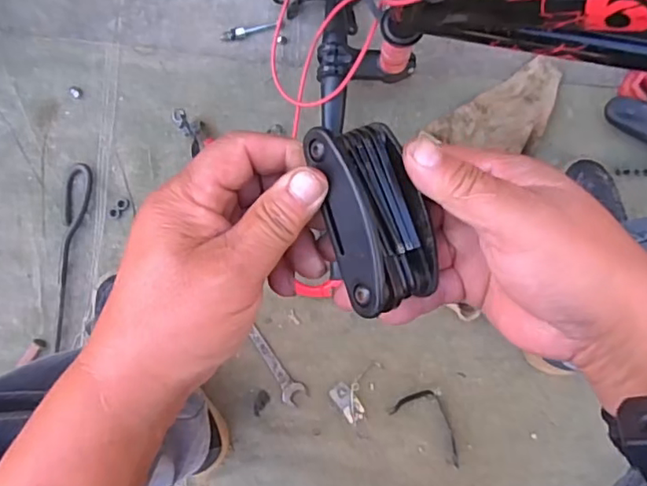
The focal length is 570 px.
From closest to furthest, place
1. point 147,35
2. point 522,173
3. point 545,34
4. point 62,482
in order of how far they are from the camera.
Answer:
point 62,482
point 522,173
point 545,34
point 147,35

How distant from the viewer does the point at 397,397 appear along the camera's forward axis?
2.443 ft

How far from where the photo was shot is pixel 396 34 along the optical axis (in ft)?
1.816

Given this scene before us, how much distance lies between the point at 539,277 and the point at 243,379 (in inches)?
21.97

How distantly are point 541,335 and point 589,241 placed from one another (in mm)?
57

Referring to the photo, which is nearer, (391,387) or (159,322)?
(159,322)

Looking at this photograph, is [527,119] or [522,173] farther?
[527,119]

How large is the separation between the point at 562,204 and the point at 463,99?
543mm

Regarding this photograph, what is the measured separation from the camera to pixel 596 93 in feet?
2.453

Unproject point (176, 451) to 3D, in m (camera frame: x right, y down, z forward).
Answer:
(-0.150, 0.210, 0.575)

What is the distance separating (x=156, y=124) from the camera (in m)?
0.717

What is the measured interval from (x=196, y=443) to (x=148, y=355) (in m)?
0.422

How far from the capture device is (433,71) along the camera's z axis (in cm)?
74.0

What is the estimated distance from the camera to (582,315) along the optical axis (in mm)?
239

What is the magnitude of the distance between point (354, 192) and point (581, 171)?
0.573 meters

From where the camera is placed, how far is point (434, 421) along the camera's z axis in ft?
2.449

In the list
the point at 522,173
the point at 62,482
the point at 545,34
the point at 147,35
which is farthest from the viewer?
the point at 147,35

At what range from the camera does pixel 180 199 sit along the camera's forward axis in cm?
24.3

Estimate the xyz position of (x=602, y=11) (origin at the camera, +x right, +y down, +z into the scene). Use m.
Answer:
(0.206, -0.172, 0.425)

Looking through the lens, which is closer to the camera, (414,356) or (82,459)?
(82,459)

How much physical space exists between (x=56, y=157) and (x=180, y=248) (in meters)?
0.568

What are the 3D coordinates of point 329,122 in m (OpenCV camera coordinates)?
(0.007, -0.148, 0.686)

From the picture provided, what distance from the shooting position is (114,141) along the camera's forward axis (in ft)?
2.345
